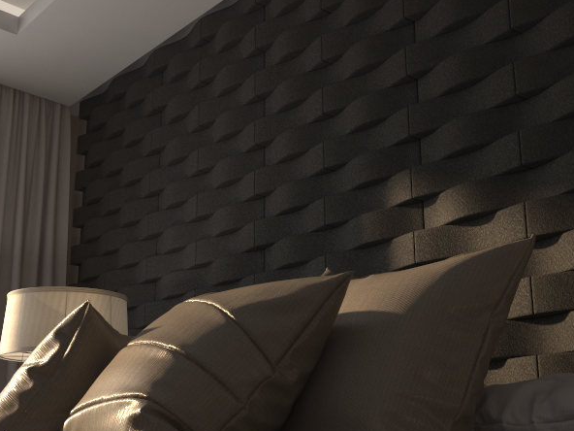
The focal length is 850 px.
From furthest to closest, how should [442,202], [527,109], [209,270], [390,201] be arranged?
[209,270], [390,201], [442,202], [527,109]

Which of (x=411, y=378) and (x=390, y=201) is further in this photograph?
(x=390, y=201)

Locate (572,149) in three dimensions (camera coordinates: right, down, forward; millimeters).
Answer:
(731, -168, 2156)

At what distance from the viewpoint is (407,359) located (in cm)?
158

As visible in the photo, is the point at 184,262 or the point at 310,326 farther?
the point at 184,262

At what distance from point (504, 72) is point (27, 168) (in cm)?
289

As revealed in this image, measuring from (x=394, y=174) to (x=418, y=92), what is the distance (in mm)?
268

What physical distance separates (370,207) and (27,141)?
2.43 meters

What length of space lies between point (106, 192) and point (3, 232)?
575mm

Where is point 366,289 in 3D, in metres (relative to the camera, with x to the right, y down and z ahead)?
(0.17, 0.15, 1.76)

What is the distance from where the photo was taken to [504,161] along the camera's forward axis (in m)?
2.30

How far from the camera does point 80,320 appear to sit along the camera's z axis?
1.84 m

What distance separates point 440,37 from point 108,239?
2122mm

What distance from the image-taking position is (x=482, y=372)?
5.39ft

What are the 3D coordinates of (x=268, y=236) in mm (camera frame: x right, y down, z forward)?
(-68, 76, 3109)

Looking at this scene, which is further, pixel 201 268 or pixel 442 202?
pixel 201 268

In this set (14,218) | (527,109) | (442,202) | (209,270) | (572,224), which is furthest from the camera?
(14,218)

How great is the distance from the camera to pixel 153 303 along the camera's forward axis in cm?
369

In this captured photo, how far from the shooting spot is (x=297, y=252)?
295 centimetres

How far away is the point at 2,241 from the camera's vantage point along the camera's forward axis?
4.34 metres

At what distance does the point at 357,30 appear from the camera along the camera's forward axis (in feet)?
9.60

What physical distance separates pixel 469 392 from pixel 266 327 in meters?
0.40

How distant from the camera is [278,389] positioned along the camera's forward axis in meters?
1.61
